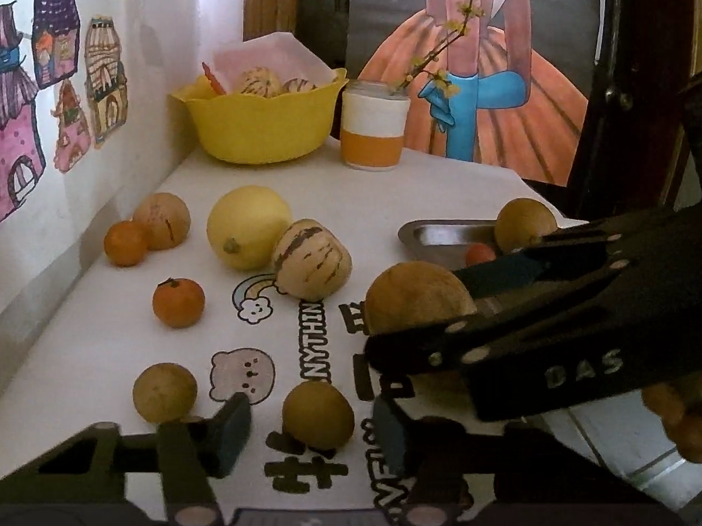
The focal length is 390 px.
First claim: the small round brownish fruit at column 318, row 416 is closer to the camera than the orange-and-white cup. Second claim: the orange-and-white cup is closer to the camera than the small round brownish fruit at column 318, row 416. Which should be rejected, the second claim or the first claim?
the second claim
If the small round brownish fruit at column 318, row 416 were laid flat and centered on top of the orange-and-white cup, would it overhang the edges?
no
If fog creeps into the image from the top edge, which of the tan fruit at column 412, row 294 or the orange-and-white cup is swallowed first?
the orange-and-white cup
If the arm drove the camera straight at either of the tan fruit at column 412, row 294 or the orange-and-white cup at the same speed, which would leave less time to stop before impact?
the tan fruit
Suppose a life-size photo of the small round brownish fruit at column 318, row 416 is scaled to the real-world size of the orange-and-white cup. Does it get reduced?
no
Considering only the yellow fruit at column 247, row 222 and the small round brownish fruit at column 318, row 416, is the yellow fruit at column 247, row 222 in the background or the foreground?
the background
